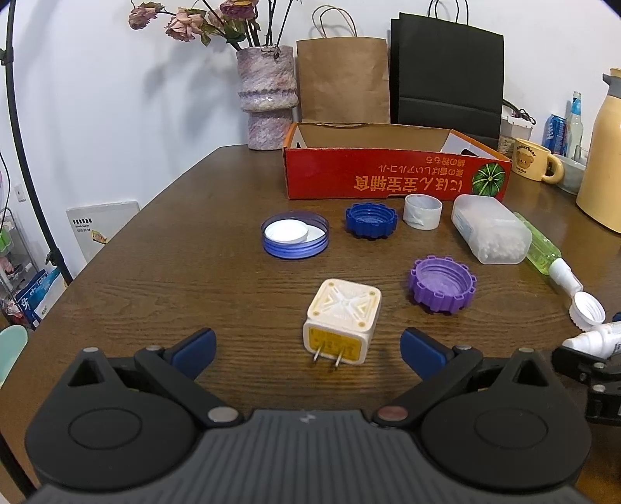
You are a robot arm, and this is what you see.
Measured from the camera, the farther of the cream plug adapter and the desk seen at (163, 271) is the desk.
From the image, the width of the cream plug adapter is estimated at 1.6 inches.
